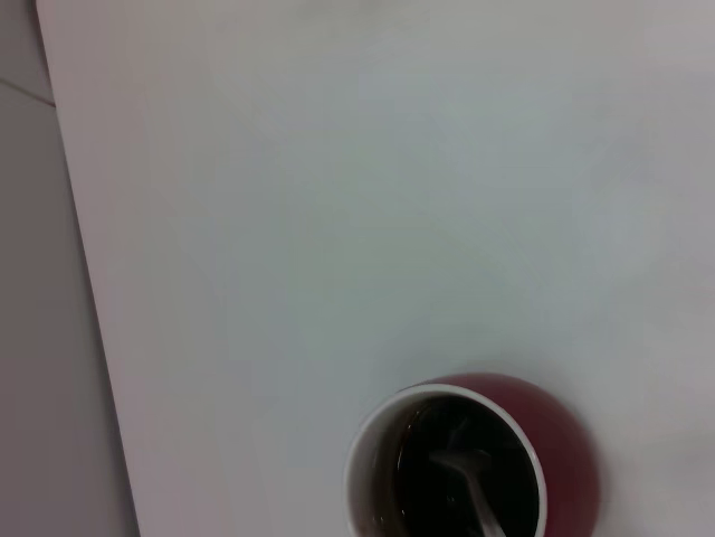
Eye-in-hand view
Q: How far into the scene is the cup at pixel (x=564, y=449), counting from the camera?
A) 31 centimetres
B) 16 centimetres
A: A
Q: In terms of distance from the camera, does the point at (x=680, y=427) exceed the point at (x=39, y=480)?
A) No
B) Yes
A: A
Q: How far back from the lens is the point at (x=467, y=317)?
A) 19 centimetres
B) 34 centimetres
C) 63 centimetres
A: B
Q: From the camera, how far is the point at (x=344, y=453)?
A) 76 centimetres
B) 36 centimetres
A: B
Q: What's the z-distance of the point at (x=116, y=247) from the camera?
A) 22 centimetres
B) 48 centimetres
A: B
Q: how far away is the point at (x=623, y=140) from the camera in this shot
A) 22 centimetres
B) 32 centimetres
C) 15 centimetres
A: B
